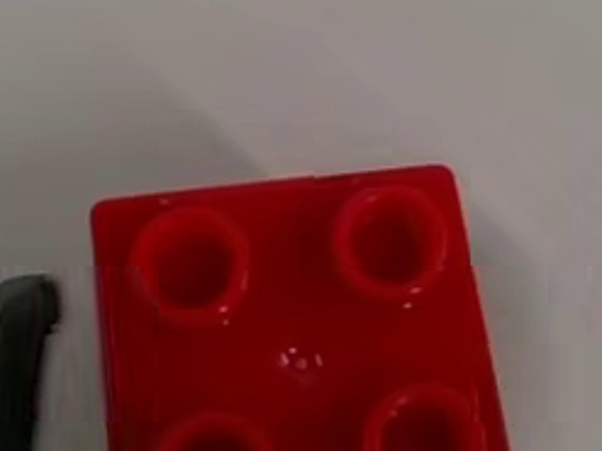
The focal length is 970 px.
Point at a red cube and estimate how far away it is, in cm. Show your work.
Position in the image: (303, 371)
Opposite edges: (106, 401), (489, 342)
Apparent size = √((489 - 106)² + (401 - 342)²) = 388 px
Real size ≈ 3.6 cm
Distance from the camera = focal length · real size / apparent size = 970 · 3.6 / 388 = 9.0 cm
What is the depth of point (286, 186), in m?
0.09
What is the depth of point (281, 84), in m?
0.12
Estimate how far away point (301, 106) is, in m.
0.12
